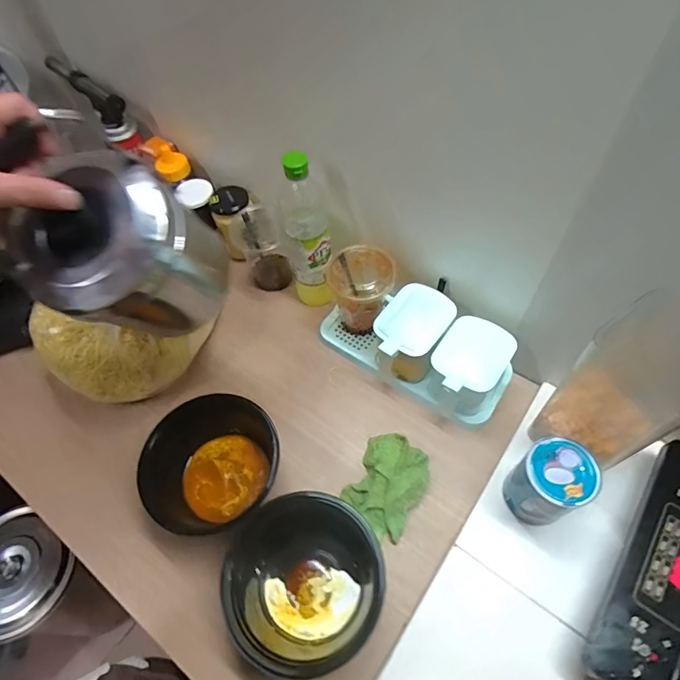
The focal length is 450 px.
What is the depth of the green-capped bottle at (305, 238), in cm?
63.1
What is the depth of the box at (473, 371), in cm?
59.8
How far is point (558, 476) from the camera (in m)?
0.471
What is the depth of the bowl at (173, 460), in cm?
57.3
